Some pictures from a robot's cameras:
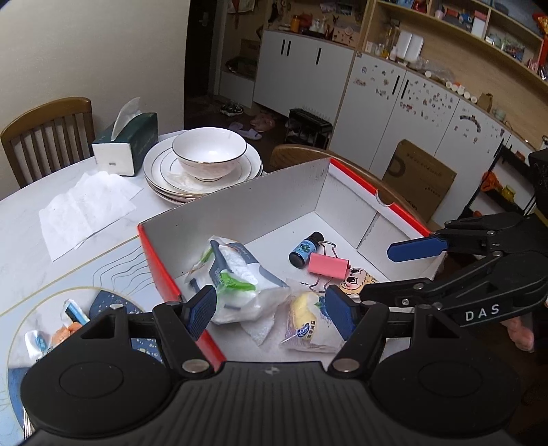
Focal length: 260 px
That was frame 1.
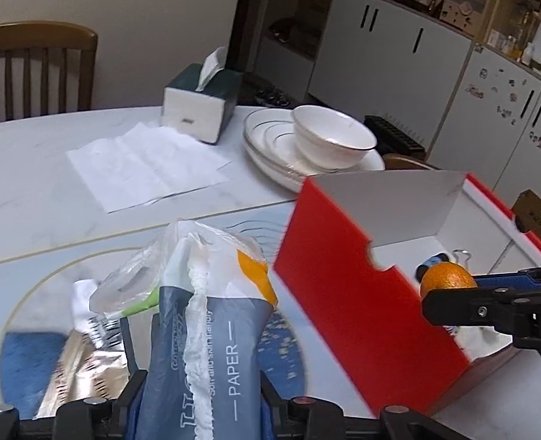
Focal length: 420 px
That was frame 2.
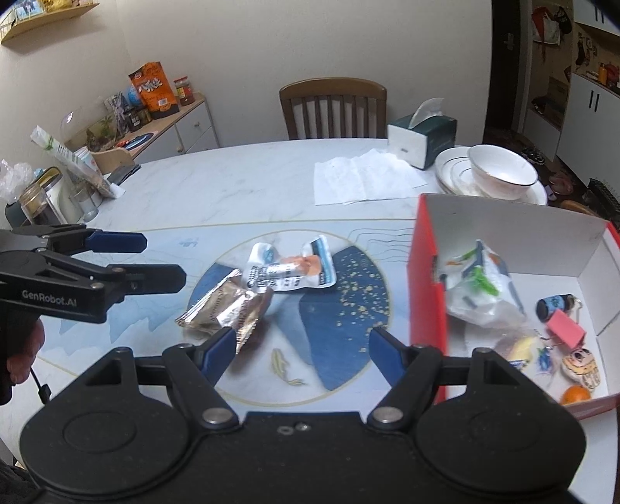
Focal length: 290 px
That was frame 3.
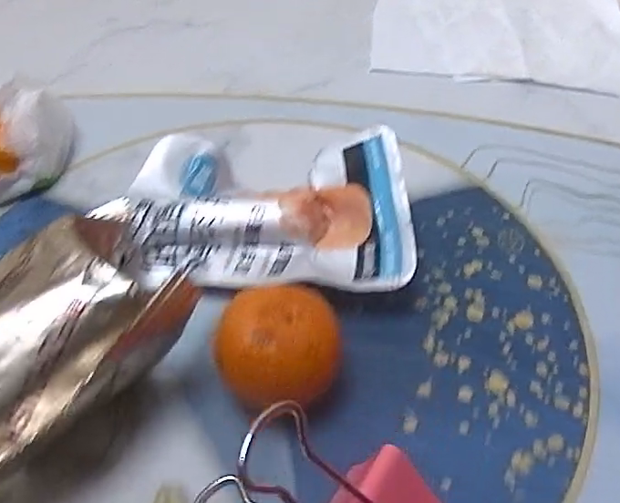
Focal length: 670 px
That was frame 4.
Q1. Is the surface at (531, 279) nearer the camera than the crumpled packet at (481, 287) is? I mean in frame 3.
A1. No

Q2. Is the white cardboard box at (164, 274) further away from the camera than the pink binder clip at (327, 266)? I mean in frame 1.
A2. No

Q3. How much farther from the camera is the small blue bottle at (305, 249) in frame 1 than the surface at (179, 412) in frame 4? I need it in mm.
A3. 140 mm

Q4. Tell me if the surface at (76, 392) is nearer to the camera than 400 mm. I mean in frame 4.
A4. Yes

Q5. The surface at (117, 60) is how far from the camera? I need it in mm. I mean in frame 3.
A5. About 855 mm

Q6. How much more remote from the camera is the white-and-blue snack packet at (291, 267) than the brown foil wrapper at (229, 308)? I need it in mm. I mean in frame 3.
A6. About 62 mm

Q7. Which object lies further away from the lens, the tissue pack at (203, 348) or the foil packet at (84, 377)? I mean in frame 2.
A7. The foil packet

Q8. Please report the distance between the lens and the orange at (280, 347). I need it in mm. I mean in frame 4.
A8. About 181 mm

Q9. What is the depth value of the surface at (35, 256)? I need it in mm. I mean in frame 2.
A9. About 351 mm

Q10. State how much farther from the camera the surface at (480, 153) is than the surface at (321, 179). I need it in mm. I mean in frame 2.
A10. About 1530 mm

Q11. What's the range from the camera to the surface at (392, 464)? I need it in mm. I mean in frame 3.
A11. About 41 mm

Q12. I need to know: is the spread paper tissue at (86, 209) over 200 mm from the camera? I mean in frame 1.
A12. Yes

